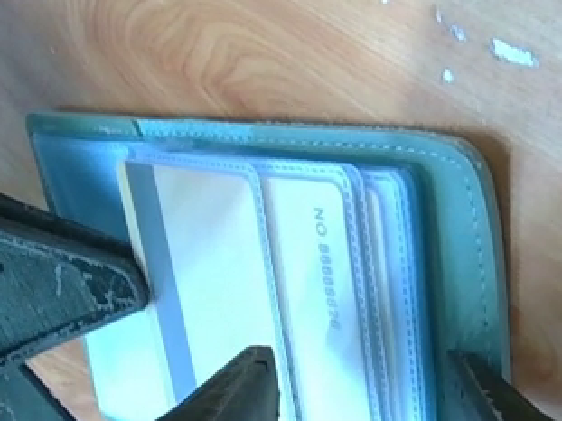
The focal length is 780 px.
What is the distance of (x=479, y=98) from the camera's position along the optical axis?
5.08 inches

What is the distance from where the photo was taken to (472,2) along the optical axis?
4.91 inches

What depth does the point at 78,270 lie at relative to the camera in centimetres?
19.8

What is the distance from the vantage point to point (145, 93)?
20.1cm

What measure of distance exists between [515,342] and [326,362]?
4.4 centimetres

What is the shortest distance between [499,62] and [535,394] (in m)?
0.061

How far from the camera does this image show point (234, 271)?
0.585 feet

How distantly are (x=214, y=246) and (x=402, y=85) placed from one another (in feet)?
0.206

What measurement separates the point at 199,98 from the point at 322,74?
0.134 ft

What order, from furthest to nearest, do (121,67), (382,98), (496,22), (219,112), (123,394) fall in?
(123,394), (121,67), (219,112), (382,98), (496,22)

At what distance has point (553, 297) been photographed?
12.9 centimetres

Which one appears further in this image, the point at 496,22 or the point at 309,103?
the point at 309,103

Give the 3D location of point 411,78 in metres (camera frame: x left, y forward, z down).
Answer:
(-0.023, 0.138, -0.023)

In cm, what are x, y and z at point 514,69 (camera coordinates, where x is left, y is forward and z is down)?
(-3.7, 12.2, -2.2)

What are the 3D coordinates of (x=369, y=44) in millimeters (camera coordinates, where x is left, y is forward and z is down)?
(-17, 143, -30)

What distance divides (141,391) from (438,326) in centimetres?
11.3

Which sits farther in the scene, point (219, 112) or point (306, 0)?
point (219, 112)

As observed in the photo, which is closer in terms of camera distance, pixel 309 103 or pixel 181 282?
pixel 309 103

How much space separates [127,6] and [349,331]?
0.097 meters

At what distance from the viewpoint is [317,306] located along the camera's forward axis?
0.162 m

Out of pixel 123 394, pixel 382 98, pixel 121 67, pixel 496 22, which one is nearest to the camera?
pixel 496 22

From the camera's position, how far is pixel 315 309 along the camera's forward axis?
0.162 m

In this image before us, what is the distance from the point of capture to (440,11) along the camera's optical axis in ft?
0.426
